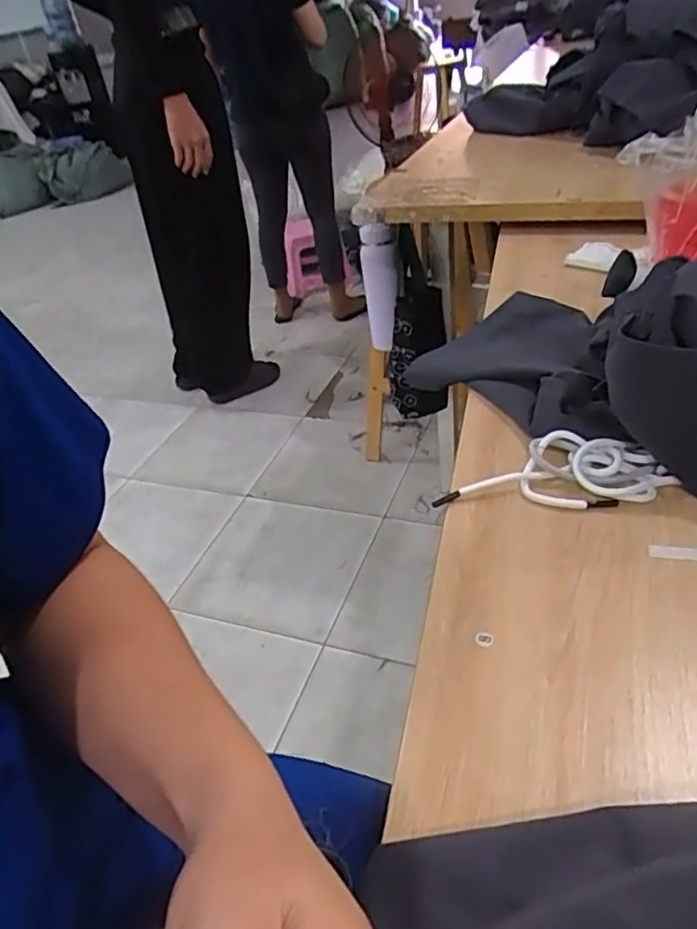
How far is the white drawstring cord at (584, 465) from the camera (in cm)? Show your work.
Edges: (431, 506), (679, 484)
Real size ≈ 19.5 cm
Size in pixels = √((679 - 431)² + (506 - 484)²) = 249 px
Focal length ≈ 640 px
Distance = focal length × real size / size in pixels = 640 × 19.5 / 249 = 50.1 cm
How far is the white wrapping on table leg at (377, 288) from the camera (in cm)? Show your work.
Edges: (374, 222), (387, 353)
Real size ≈ 26.7 cm
Size in pixels = √((387 - 374)² + (353 - 222)²) = 132 px
Distance = focal length × real size / size in pixels = 640 × 26.7 / 132 = 129.5 cm
